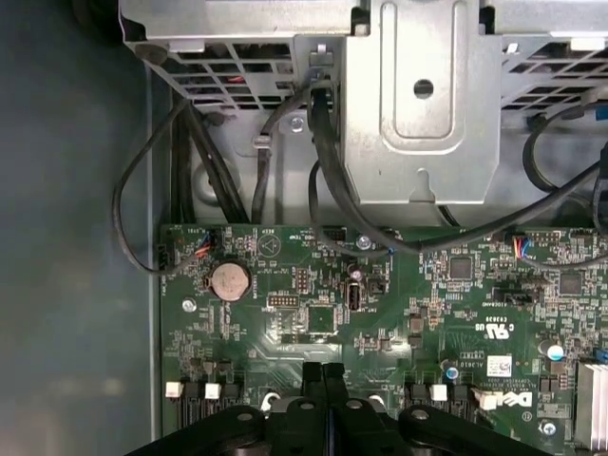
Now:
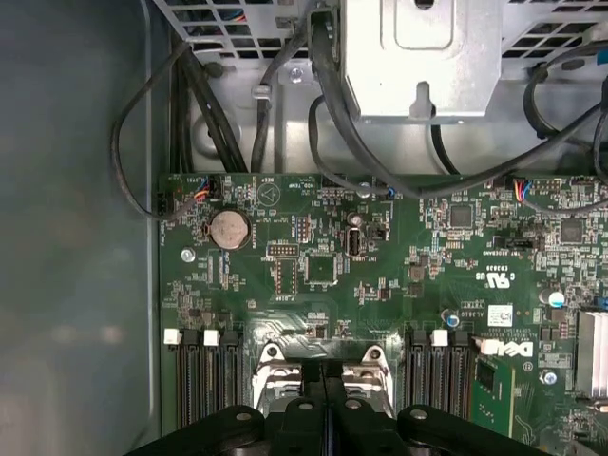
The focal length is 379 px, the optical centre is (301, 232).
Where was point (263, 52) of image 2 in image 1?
[263, 105]
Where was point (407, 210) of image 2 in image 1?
[406, 262]
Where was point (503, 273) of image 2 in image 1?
[503, 324]
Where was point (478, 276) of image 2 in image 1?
[477, 327]
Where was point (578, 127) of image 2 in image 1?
[577, 185]
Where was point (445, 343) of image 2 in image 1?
[444, 397]
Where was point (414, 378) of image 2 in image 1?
hidden
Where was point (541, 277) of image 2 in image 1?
[541, 329]
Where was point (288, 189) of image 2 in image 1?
[288, 240]
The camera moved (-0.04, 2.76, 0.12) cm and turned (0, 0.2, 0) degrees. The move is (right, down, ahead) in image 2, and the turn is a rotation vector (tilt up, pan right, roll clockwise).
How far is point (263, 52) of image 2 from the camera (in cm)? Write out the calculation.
Match in image 1: (263, 105)
Lens distortion: small
Without the rotation = (263, 105) rotated by (0, -0.2, 0) degrees = (262, 105)
Disparity in y = 105 - 52 = 53 px
Pixels from centre = 105 - 232 = -127 px
Depth = (focal length * move down - pixels from centre * move ahead) / disparity = (379 * 2.76 - (-127) * 0.12) / 53 = (1046.04 - (-15.24)) / 53 = 1061.28 / 53 = 20.0 cm
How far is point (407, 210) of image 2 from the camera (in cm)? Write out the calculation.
Match in image 1: (406, 262)
Lens distortion: small
Without the rotation = (406, 262) rotated by (0, -0.2, 0) degrees = (405, 262)
Disparity in y = 262 - 210 = 52 px
Pixels from centre = 262 - 232 = 30 px
Depth = (focal length * move down - pixels from centre * move ahead) / disparity = (379 * 2.76 - 30 * 0.12) / 52 = (1046.04 - 3.6) / 52 = 1042.44 / 52 = 20.0 cm
